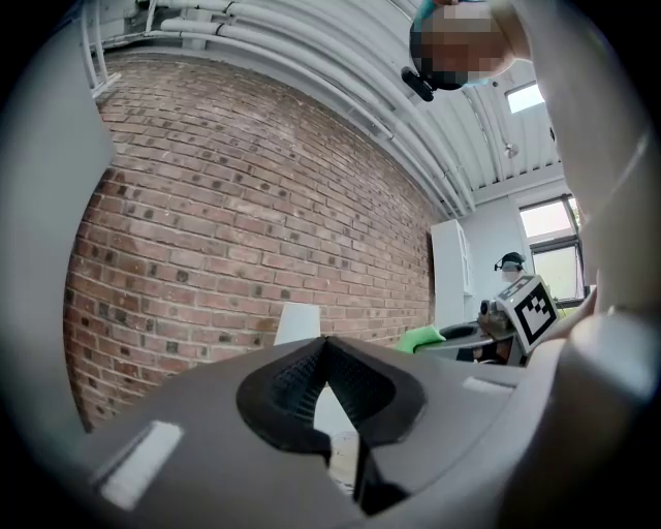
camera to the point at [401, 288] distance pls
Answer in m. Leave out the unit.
1.05
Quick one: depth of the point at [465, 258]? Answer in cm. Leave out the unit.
123
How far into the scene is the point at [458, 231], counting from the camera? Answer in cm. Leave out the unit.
120
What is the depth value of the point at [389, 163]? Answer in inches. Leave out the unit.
52
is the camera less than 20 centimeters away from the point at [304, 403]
yes
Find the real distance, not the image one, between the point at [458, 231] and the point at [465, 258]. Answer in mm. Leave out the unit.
278
